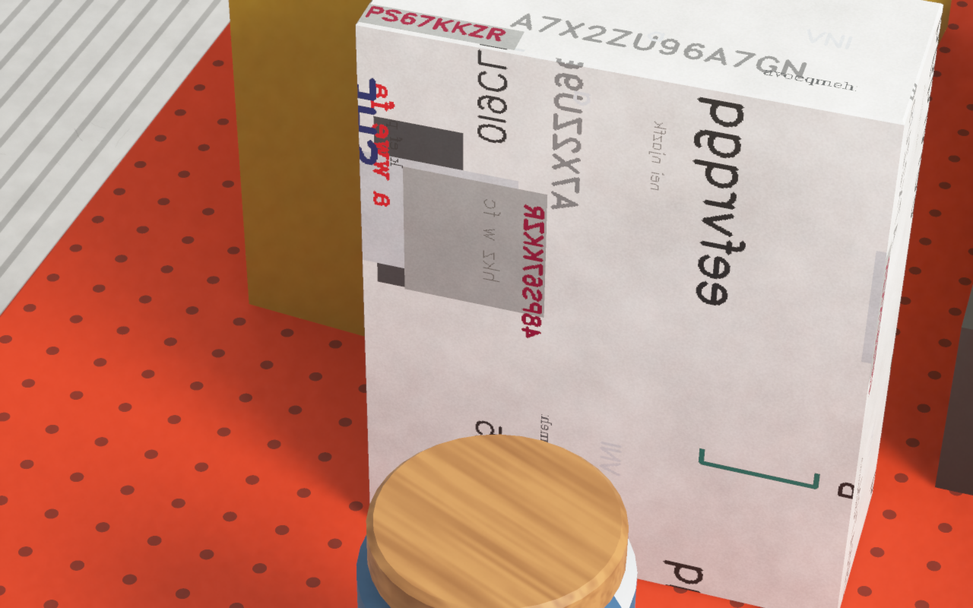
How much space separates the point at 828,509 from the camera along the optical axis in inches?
32.35

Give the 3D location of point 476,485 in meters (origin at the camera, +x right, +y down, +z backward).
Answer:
(-0.003, 0.052, -0.723)

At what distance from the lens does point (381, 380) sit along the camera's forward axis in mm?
848

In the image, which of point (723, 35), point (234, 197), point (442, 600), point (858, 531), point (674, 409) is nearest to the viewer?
point (442, 600)

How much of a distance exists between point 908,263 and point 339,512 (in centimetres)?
26.3

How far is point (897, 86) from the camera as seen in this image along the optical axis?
73.5cm

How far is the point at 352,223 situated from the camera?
3.068 ft

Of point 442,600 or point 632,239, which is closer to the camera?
point 442,600

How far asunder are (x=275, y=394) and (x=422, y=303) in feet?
0.455

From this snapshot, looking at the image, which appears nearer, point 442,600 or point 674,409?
point 442,600

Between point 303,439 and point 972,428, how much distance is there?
0.788 ft

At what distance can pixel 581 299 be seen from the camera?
79.9cm

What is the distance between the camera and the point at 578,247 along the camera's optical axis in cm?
78.6

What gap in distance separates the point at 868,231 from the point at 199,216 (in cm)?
36.0

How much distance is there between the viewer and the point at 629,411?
2.697 feet

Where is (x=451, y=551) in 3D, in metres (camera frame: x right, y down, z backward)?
(-0.010, 0.069, -0.702)

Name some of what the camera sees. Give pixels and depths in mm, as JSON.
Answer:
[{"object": "box", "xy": [650, 258], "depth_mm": 780}]

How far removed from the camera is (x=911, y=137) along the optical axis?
755 mm
